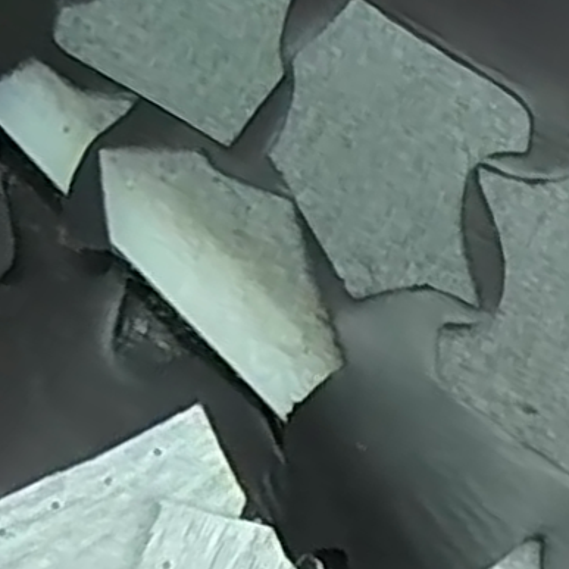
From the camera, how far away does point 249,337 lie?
389mm

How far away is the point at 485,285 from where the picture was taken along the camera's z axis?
0.383m

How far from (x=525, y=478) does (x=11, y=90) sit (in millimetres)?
264

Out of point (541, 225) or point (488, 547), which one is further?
point (541, 225)

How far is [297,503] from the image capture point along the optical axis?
37.7cm

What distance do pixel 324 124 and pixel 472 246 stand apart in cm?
8.1

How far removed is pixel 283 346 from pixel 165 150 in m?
0.098

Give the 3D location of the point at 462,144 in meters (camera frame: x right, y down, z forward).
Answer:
(0.072, -0.057, 0.402)

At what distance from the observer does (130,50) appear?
0.438 meters

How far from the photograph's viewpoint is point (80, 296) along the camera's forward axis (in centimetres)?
43.0

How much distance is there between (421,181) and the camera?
0.401m

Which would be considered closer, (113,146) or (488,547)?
(488,547)

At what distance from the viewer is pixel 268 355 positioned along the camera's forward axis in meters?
0.386

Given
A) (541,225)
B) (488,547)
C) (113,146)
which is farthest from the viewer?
(113,146)

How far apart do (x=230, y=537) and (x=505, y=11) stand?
0.240m

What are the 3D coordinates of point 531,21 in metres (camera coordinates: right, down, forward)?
(0.105, -0.113, 0.414)

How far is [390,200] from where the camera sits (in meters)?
0.400

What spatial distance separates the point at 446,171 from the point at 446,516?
13.5 centimetres

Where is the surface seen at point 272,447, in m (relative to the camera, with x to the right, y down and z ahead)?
(-0.003, 0.061, 0.391)

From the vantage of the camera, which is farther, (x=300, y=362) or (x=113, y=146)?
(x=113, y=146)

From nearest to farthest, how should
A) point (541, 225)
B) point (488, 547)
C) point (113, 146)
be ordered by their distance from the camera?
point (488, 547), point (541, 225), point (113, 146)

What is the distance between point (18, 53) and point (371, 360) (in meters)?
0.208

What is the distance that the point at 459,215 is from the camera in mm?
394
